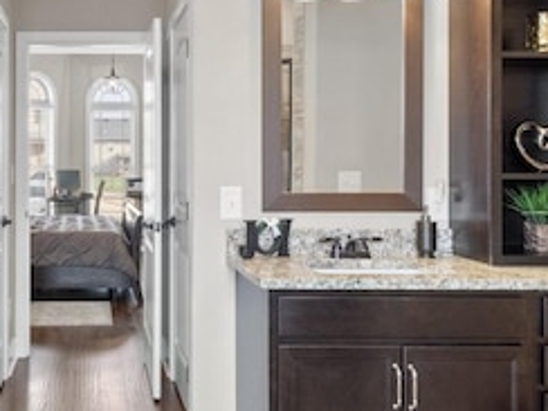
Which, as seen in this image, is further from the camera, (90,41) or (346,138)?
(90,41)

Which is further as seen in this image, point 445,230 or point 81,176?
point 81,176

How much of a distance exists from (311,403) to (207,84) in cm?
129

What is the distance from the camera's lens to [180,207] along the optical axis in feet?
12.8

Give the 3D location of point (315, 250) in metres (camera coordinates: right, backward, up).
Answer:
(0.15, -3.40, -0.17)

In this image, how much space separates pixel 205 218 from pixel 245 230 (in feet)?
0.57

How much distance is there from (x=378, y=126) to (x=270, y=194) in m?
0.52

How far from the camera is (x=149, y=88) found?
16.4ft

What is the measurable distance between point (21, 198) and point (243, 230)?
208 cm

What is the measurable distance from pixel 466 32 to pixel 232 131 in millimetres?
958

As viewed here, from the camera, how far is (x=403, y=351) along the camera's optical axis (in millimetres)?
2848

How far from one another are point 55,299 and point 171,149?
3096 mm

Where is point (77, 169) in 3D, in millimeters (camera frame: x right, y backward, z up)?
(-2757, -11411, 498)

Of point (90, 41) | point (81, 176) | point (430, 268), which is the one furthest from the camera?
point (81, 176)

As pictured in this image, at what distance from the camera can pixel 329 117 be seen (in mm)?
3441

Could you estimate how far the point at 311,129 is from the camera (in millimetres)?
3420

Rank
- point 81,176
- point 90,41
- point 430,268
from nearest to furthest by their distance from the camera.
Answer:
point 430,268
point 90,41
point 81,176

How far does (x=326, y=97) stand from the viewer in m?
3.44

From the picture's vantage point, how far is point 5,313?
4.38 m

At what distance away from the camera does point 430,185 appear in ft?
11.5

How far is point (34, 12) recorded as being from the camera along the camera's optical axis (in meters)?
4.82

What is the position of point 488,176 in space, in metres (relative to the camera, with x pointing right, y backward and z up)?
(0.75, -3.19, 0.11)
